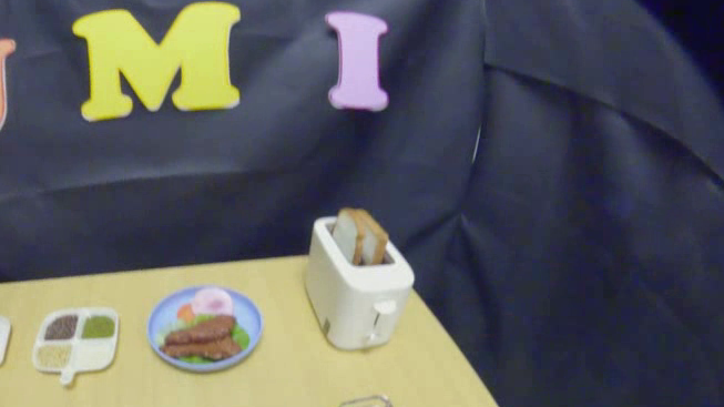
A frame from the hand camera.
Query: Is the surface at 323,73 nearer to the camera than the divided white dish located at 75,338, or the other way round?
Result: The divided white dish located at 75,338.
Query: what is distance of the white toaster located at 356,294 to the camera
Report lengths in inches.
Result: Roughly 20.6 inches.
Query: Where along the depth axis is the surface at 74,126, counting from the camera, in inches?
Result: Roughly 22.0 inches.
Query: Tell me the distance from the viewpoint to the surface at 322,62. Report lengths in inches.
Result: Roughly 31.2 inches.
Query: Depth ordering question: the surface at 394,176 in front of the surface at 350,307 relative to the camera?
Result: No.
